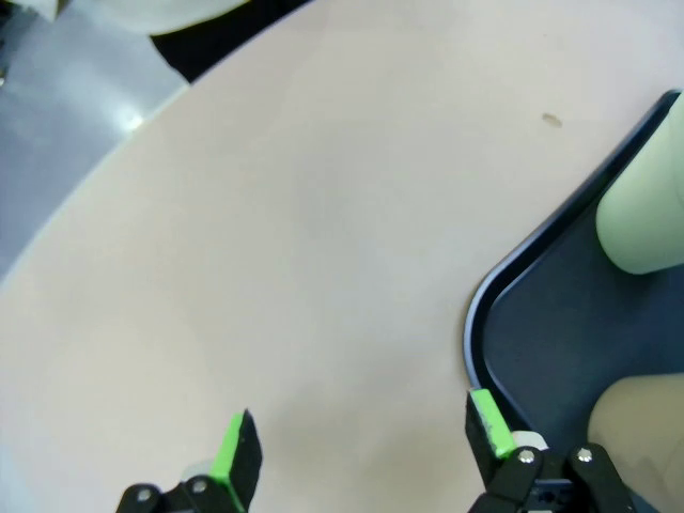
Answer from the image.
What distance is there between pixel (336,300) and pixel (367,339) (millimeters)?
32 millimeters
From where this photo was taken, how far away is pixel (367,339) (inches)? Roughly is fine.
10 inches
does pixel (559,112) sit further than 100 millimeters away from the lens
Yes
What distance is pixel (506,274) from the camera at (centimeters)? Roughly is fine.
23 centimeters
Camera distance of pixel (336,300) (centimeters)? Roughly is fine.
25 centimeters
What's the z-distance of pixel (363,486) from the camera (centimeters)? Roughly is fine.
22 centimeters
